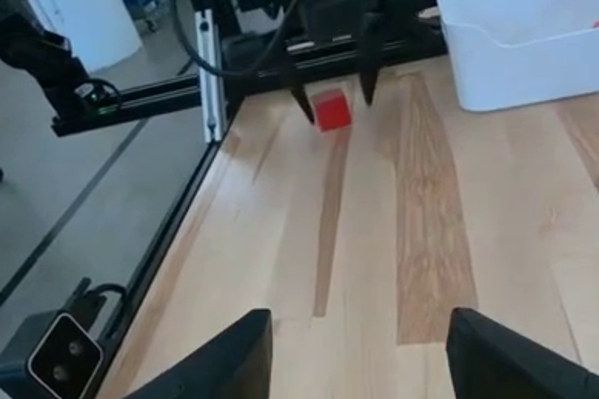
How far is the red block at x=333, y=117 from where the fingertips are?
[1] 41.1 centimeters [2] 67.5 centimeters
[1]

